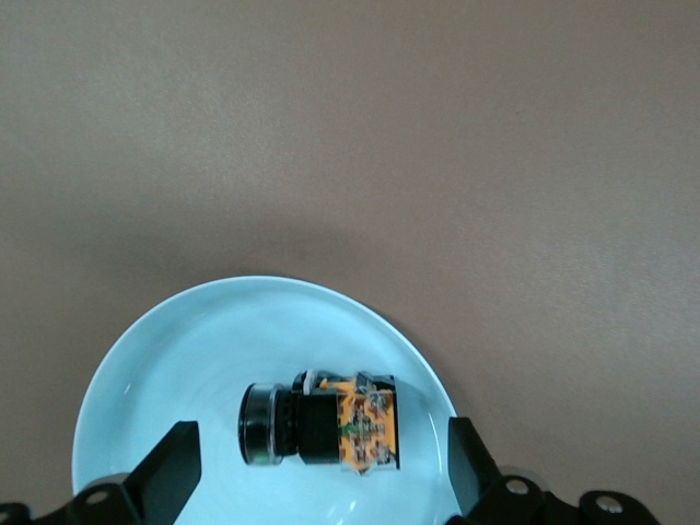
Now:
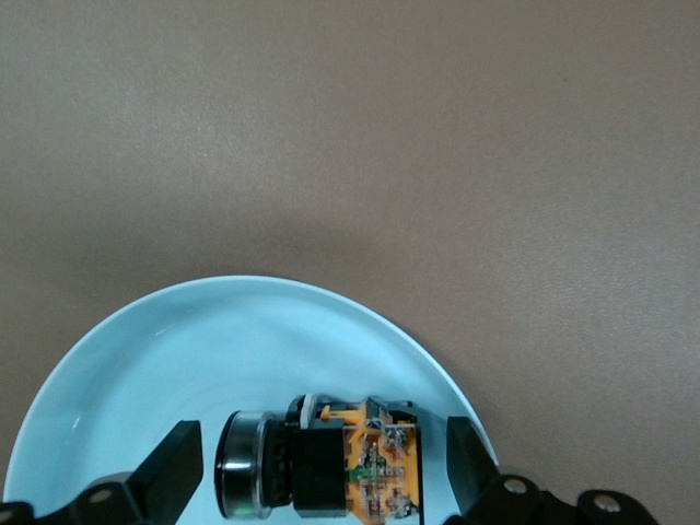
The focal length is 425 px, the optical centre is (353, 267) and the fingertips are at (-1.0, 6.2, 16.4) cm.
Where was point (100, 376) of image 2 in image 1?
[144, 356]
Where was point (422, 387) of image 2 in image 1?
[402, 365]
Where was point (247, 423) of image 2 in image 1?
[262, 392]
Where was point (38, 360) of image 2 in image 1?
[92, 344]
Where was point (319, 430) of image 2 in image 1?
[318, 396]
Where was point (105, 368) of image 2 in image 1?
[148, 349]
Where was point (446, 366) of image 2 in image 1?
[422, 348]
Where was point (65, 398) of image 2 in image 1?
[117, 373]
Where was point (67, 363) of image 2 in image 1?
[117, 348]
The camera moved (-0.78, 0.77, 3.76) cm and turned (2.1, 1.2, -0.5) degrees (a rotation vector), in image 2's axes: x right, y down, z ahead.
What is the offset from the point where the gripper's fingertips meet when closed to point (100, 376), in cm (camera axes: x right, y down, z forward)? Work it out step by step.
Same point in image 1: (144, 356)
Lens distortion: small
Without the rotation = (144, 356) rotated by (-2.1, -1.2, 0.5) degrees = (130, 372)
Shift in x = 130 - 100 = 30 px
Pixels from centre = 130 - 353 = -223 px
Depth = (focal length · move right - pixels from centre · move ahead) / shift = (425 · (-0.78) - (-223) · 3.76) / 30 = (-331.5 - (-838.48)) / 30 = 506.98 / 30 = 16.9 cm
Right of the camera ≈ -10.2 cm
Down from the camera ≈ 4.4 cm
Offset = (right, down, depth) - fingertips = (-10.2, 4.4, 16.9) - (-1.0, 6.2, 16.4) = (-9.2, -1.8, 0.5) cm
Would closing now pinch that exact spot? no
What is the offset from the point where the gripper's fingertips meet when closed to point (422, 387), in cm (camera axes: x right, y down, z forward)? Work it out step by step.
Same point in image 1: (402, 365)
Lens distortion: small
Without the rotation = (402, 365) rotated by (-2.1, -1.2, 0.5) degrees = (392, 382)
Shift in x = 392 - 422 = -30 px
Pixels from centre = 392 - 353 = 39 px
Depth = (focal length · move right - pixels from centre · move ahead) / shift = (425 · (-0.78) - 39 · 3.76) / (-30) = (-331.5 - 146.64) / (-30) = -478.14 / (-30) = 15.9 cm
Right of the camera = (x - centre x) · depth / focal length = (422 - 353) · 15.9 / 425 = 2.6 cm
Down from the camera = (y - centre y) · depth / focal length = (387 - 267) · 15.9 / 425 = 4.5 cm
Offset = (right, down, depth) - fingertips = (2.6, 4.5, 15.9) - (-1.0, 6.2, 16.4) = (3.6, -1.7, -0.5) cm
Would closing now pinch that exact spot? maybe
